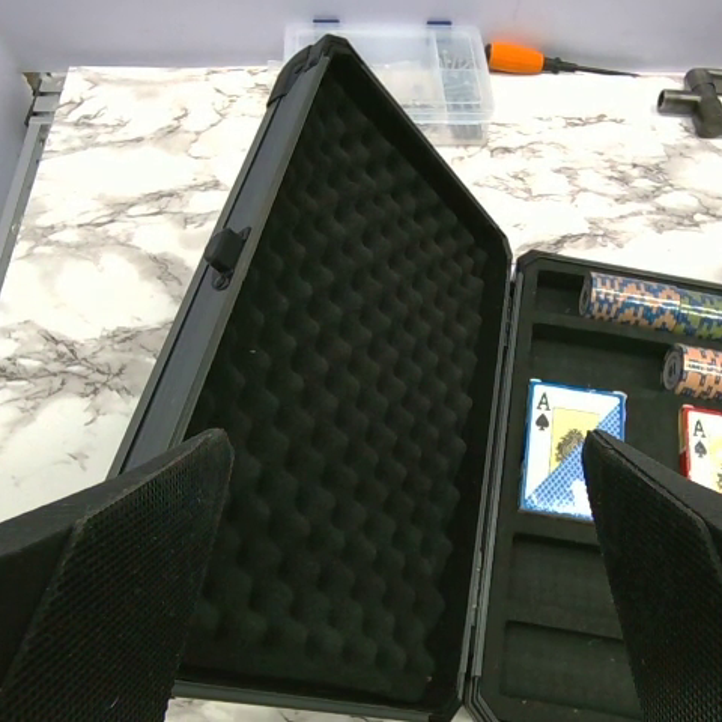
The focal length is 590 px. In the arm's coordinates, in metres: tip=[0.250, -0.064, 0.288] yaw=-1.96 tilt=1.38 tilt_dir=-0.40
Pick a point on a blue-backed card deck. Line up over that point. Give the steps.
Blue-backed card deck: pixel (563, 412)
Spot straight below the gripper: (391, 581)
Gap right in the picture ~ 0.112 m
Gap up in the picture ~ 0.110 m
Picture right, in the arm's axes = (cos(yaw), sin(yaw)) = (cos(-1.96), sin(-1.96)) = (-0.379, -0.925)
Picture up, in the arm's axes = (-sin(yaw), cos(yaw)) = (0.925, -0.379)
Move = gap right * picture right + gap up * picture up = 0.112 * (-0.379, -0.925) + 0.110 * (0.925, -0.379) = (0.059, -0.145) m
Goal = tip + move = (0.250, -0.064) + (0.059, -0.145) = (0.309, -0.209) m
Distance to move = sqrt(0.059**2 + (-0.145)**2) = 0.157 m
Lined up before the move (within 0.02 m)? 0.157 >= 0.02, so no
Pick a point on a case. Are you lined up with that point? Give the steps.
Case: pixel (361, 337)
Spot straight below the gripper: (391, 581)
Gap right in the picture ~ -0.022 m
Gap up in the picture ~ 0.124 m
Picture right, in the arm's axes = (cos(yaw), sin(yaw)) = (cos(-1.96), sin(-1.96)) = (-0.379, -0.925)
Picture up, in the arm's axes = (-sin(yaw), cos(yaw)) = (0.925, -0.379)
Move = gap right * picture right + gap up * picture up = -0.022 * (-0.379, -0.925) + 0.124 * (0.925, -0.379) = (0.123, -0.027) m
Goal = tip + move = (0.250, -0.064) + (0.123, -0.027) = (0.373, -0.091) m
Distance to move = sqrt(0.123**2 + (-0.027)**2) = 0.126 m
Lined up (within 0.02 m)? 0.126 >= 0.02, so no
